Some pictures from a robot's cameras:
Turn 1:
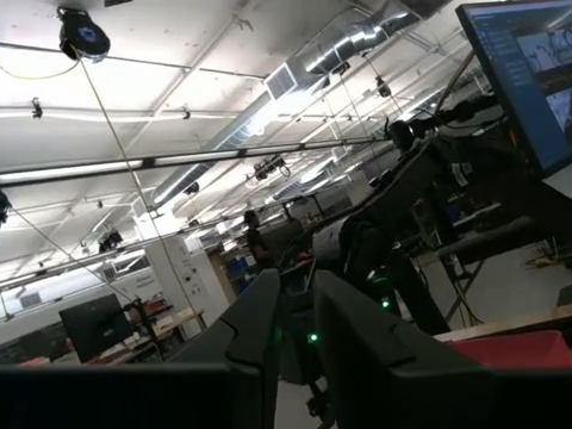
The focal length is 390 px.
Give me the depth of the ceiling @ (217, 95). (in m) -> About 4.12 m
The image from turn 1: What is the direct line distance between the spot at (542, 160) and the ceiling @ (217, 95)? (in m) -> About 3.67 m
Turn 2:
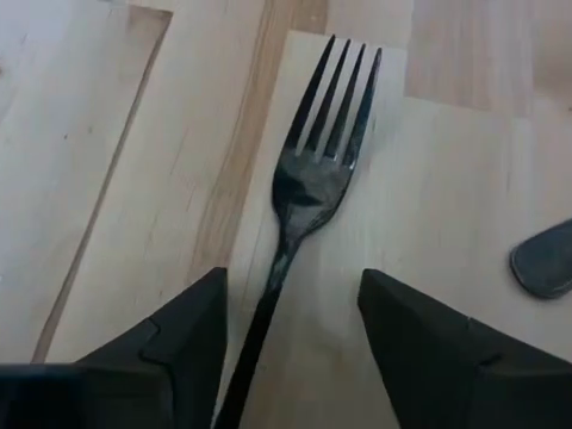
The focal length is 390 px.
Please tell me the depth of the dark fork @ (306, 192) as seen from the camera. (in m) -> About 0.11 m
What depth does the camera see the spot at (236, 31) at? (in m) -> About 0.13 m
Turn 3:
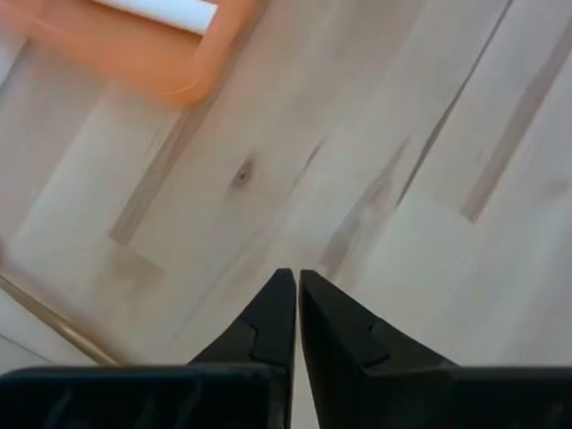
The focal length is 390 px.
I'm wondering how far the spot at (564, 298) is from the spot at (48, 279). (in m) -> About 0.29 m
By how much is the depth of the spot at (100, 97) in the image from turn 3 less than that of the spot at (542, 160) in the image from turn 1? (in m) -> 0.68 m
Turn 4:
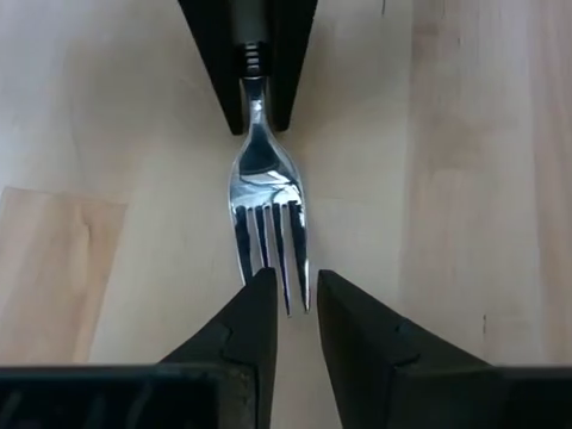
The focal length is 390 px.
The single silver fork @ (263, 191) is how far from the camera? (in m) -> About 0.12 m
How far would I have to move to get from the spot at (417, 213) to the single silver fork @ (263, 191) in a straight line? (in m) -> About 0.05 m
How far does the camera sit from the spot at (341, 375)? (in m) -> About 0.08 m
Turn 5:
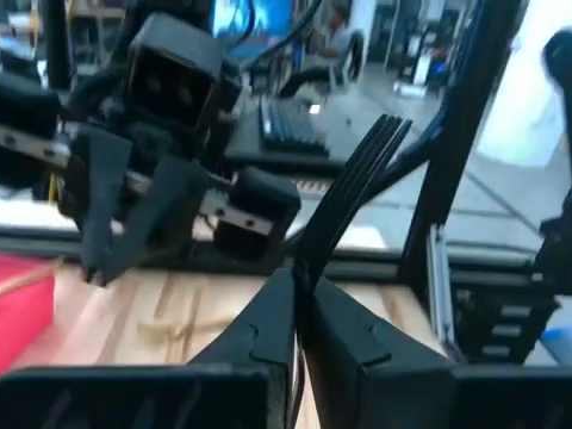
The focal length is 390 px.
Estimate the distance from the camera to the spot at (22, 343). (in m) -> About 0.39 m
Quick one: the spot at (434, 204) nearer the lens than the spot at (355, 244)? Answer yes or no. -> Yes
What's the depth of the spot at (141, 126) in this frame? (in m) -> About 0.21 m
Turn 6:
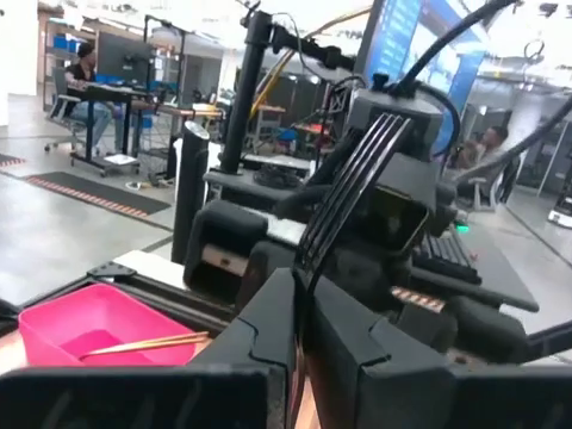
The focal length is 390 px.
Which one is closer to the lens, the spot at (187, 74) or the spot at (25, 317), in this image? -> The spot at (25, 317)
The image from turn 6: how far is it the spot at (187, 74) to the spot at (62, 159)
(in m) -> About 1.94 m
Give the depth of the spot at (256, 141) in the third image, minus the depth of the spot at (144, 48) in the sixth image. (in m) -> -3.85 m
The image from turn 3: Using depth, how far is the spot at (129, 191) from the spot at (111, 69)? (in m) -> About 0.07 m
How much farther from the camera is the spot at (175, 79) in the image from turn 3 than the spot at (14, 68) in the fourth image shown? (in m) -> 0.08 m
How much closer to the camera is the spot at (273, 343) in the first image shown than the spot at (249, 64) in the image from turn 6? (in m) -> 0.85 m
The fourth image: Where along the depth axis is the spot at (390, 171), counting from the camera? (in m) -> About 0.13 m
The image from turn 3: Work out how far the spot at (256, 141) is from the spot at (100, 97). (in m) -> About 0.09 m
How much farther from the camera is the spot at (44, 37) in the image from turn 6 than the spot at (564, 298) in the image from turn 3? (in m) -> 5.13 m
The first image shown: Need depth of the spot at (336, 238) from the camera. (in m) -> About 0.38 m
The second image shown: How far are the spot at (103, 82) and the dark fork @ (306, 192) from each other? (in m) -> About 0.08 m
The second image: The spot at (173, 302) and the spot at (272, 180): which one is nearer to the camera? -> The spot at (173, 302)
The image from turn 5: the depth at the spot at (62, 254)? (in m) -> About 0.54 m
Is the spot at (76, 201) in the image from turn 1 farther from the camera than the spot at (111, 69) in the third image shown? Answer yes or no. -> Yes
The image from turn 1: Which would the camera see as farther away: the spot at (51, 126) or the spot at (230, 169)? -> The spot at (230, 169)
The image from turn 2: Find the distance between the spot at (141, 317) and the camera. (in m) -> About 0.10 m
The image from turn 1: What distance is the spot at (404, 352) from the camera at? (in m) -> About 0.06 m
